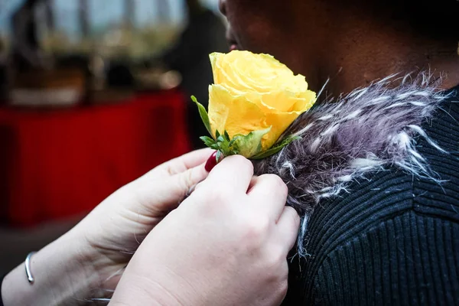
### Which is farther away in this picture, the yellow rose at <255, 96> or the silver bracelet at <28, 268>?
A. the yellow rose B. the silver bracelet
B

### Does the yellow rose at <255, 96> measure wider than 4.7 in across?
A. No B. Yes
A

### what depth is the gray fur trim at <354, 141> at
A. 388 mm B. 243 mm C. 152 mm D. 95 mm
A

